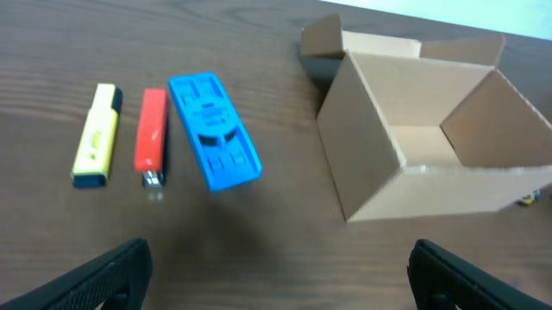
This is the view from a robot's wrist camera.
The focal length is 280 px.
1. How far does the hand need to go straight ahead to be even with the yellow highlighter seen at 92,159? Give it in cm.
14.1 centimetres
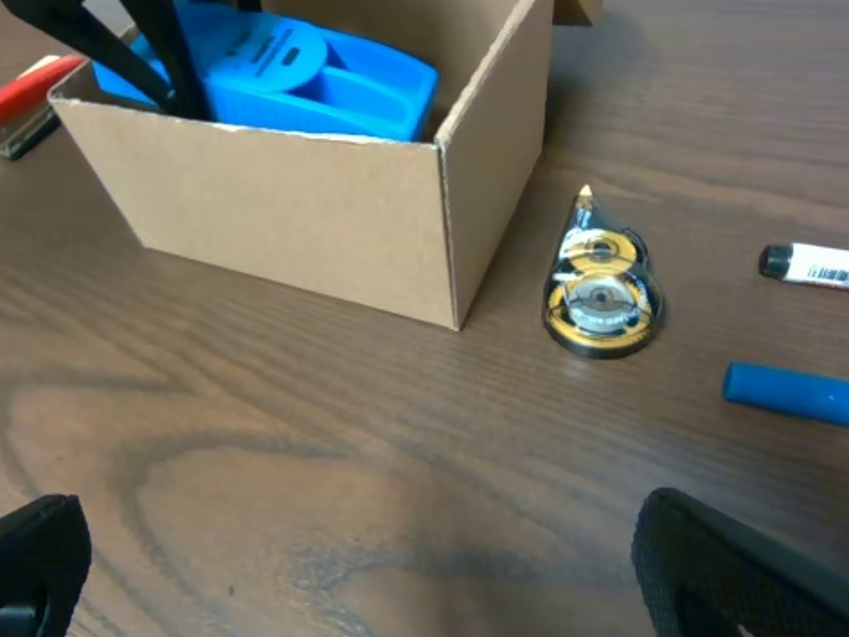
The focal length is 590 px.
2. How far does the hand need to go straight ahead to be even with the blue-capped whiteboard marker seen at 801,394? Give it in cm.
10.3 centimetres
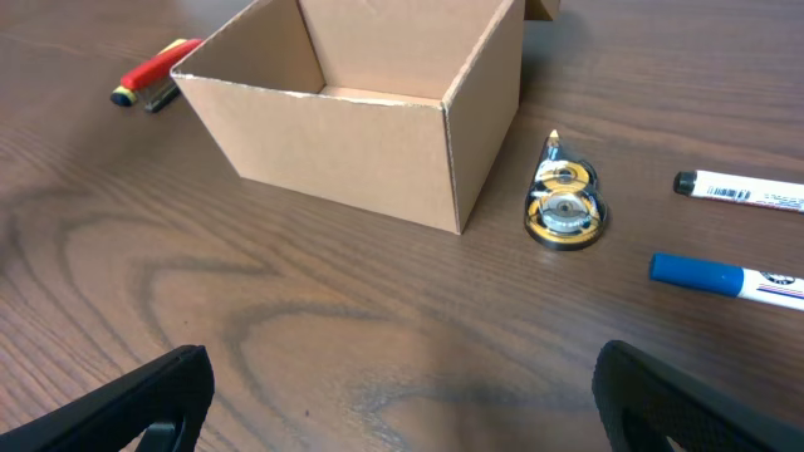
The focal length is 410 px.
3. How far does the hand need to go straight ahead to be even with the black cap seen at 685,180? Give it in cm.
16.0 centimetres
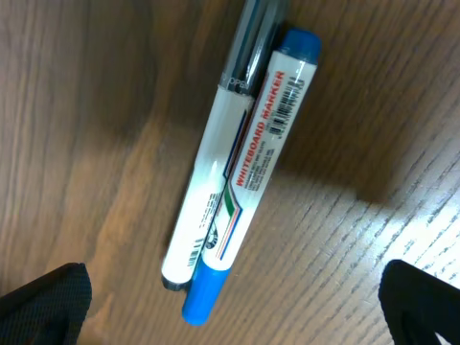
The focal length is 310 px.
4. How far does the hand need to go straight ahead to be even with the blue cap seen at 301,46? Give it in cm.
3.9 centimetres
